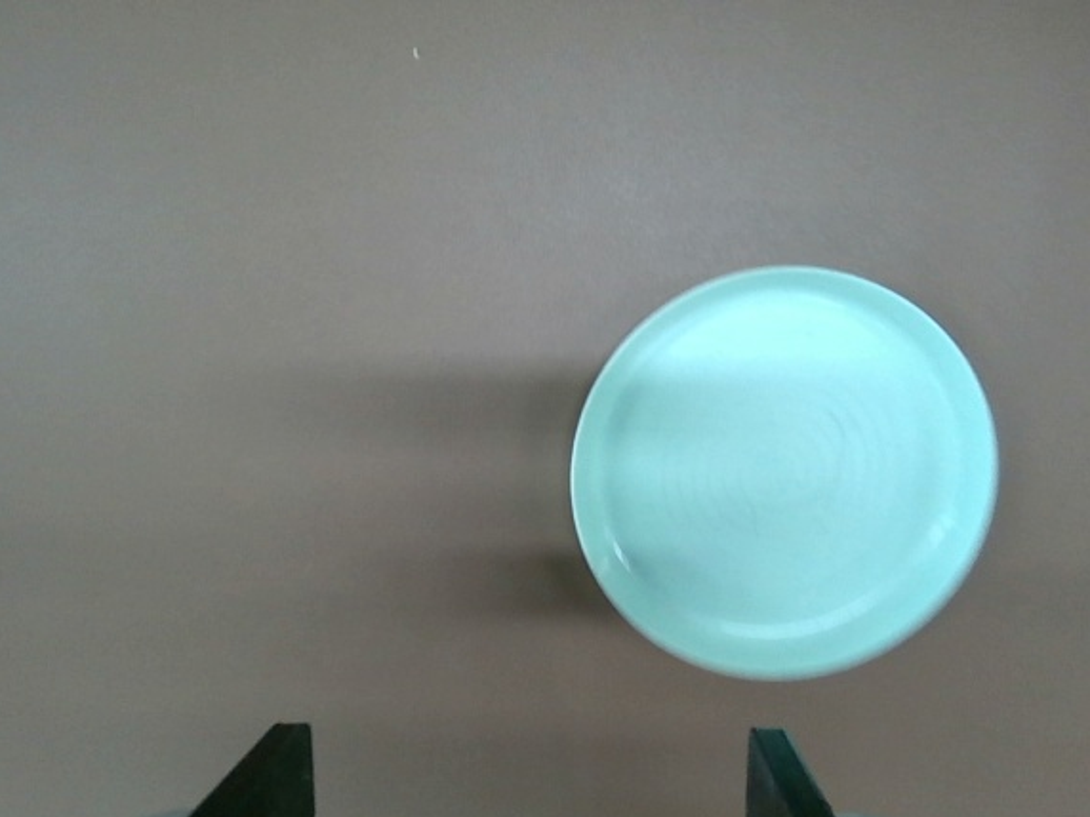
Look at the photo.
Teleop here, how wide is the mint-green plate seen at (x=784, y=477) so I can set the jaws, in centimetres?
About 18.7 centimetres
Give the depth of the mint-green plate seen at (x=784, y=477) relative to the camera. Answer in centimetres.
About 33.8 centimetres
